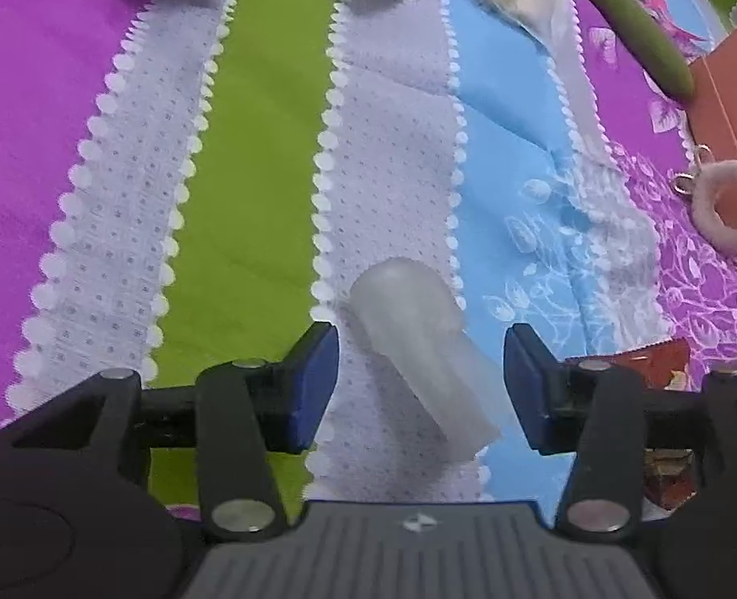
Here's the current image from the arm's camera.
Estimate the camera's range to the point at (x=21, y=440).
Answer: Approx. 77mm
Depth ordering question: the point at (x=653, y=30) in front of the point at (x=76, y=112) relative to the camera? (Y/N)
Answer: N
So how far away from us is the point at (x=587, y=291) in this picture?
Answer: Approx. 244mm
